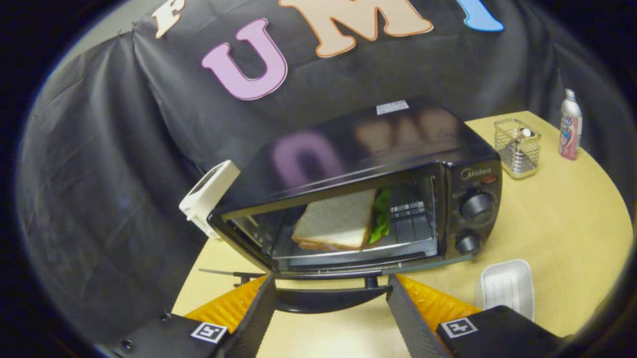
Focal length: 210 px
### Tell me by how much the surface at 426,266 is farther from the camera than the surface at 489,158. In mm, please.
111 mm

### i need the depth for the surface at 471,60
In mm, please.
419 mm

### depth from camera for the surface at 270,349
In mm, please.
229 mm

### Let me know the depth of the surface at 327,53. In mm, please.
524 mm

### Estimate the distance between the camera and the surface at 499,189. In mm, please.
144 mm

### Could you estimate how far the surface at 292,351 is from the camera (mm)?
215 mm

